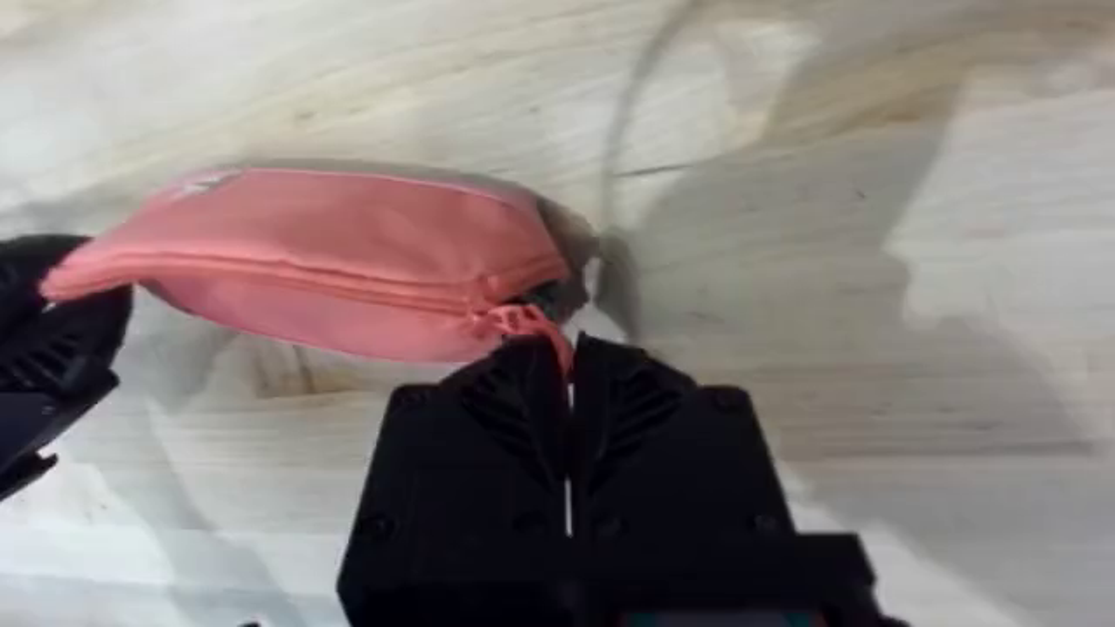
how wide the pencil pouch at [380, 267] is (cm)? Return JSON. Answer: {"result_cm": 7.5}
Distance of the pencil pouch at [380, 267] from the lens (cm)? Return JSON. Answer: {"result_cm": 22.3}
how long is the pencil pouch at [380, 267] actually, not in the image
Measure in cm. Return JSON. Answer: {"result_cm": 18.0}
